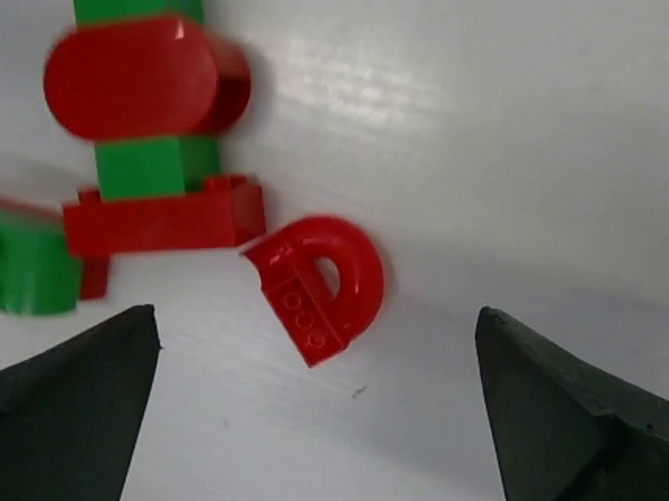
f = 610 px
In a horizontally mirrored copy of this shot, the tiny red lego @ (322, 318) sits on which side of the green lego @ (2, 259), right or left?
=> left
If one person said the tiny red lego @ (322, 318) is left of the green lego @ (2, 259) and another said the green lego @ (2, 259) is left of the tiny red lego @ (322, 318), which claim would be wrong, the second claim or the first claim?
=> the first claim
